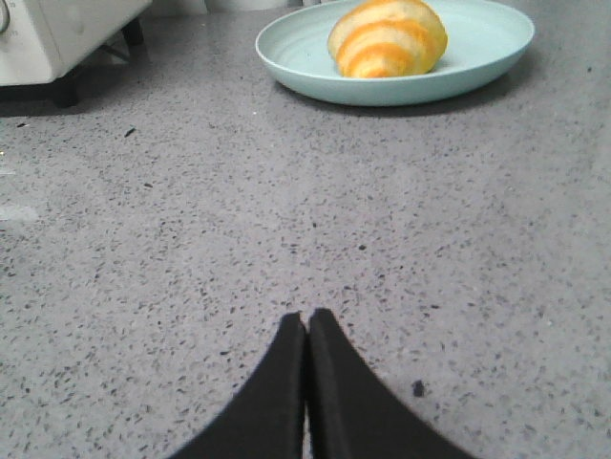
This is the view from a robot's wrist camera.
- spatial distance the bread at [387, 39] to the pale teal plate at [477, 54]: 97 mm
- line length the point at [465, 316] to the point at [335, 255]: 59 mm
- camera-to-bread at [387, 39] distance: 307 mm
